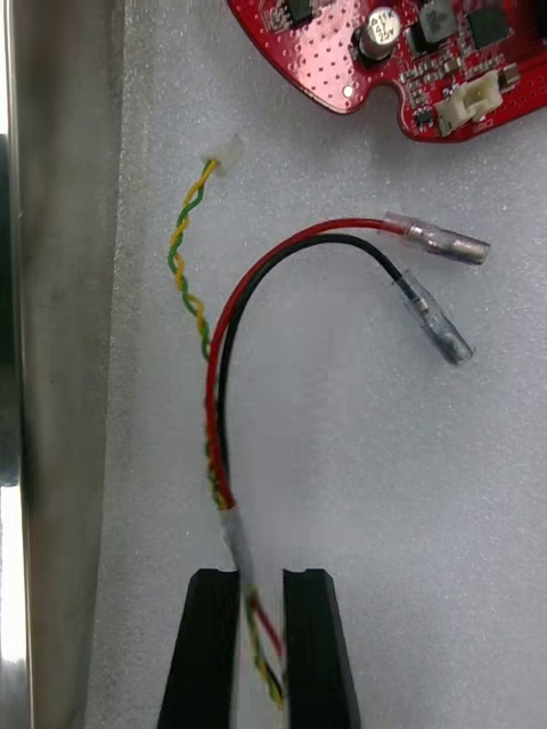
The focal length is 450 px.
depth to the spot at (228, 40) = 9.6 cm
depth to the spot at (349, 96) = 8.5 cm
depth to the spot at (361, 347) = 10.7 cm
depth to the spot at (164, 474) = 12.2 cm
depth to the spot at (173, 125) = 10.1 cm
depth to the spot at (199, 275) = 10.8 cm
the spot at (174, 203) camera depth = 10.5 cm
